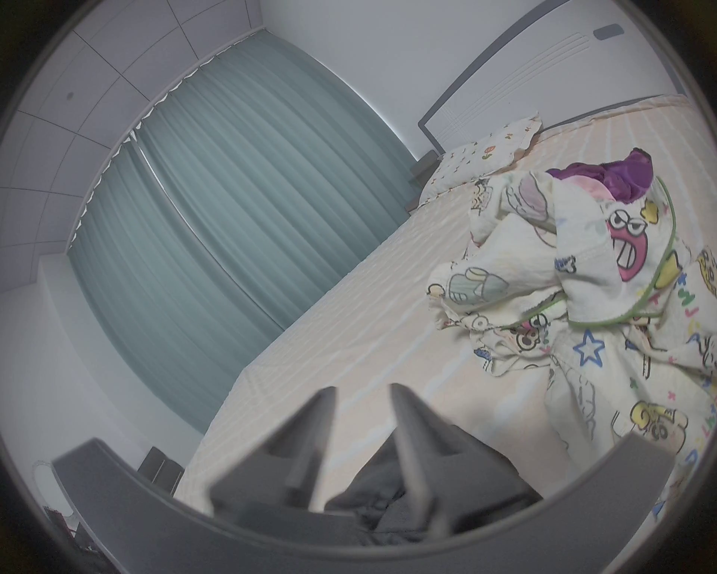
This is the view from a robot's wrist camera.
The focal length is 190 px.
Point (220, 358) has a depth from the camera of 1361 millimeters.
Given point (284, 194) and point (349, 402), the farther one from the lens is point (284, 194).
The camera is separated from point (288, 247) by 1323 millimeters.
Point (253, 134) is at a depth of 1109 millimeters.
